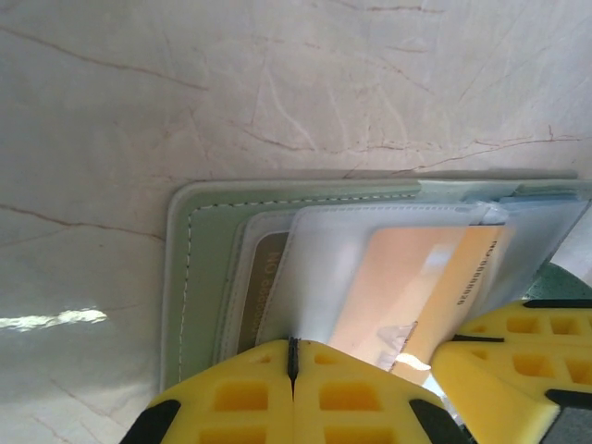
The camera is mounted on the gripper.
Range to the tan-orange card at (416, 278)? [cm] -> 10.4 centimeters
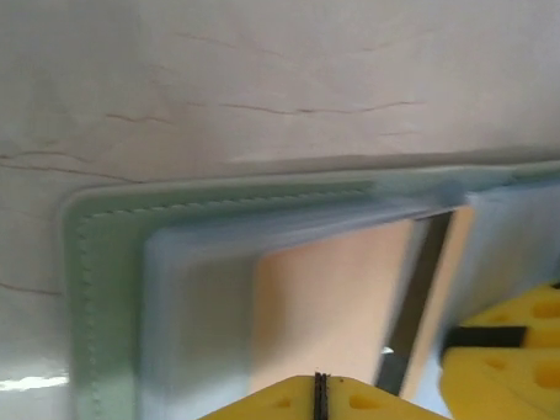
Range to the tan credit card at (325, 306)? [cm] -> 10.4 centimeters
